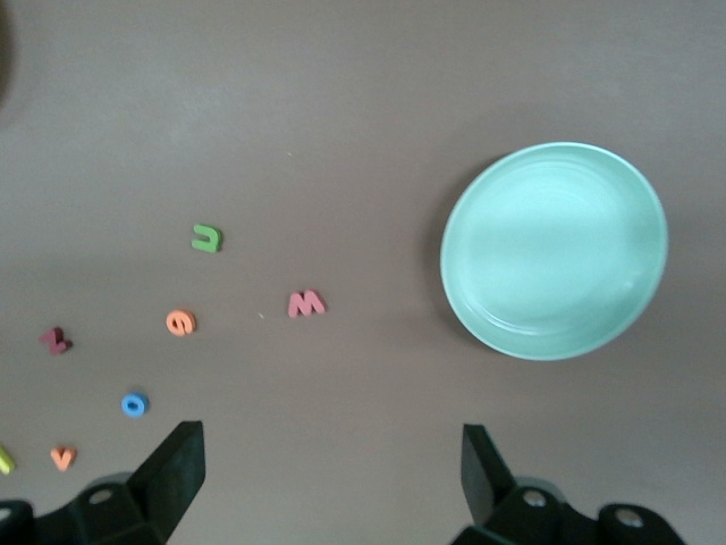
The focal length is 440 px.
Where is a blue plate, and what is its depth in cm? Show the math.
Pixel: (556, 243)
Edges: (441, 250), (666, 250)
Span in the image = 666 - 441 = 225 px
True span ≈ 19.8 cm
Depth = focal length * true span / span in the image = 440 * 19.8 / 225 = 38.7 cm
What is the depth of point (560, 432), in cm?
46.5
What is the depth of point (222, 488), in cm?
49.7
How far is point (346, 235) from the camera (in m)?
0.417
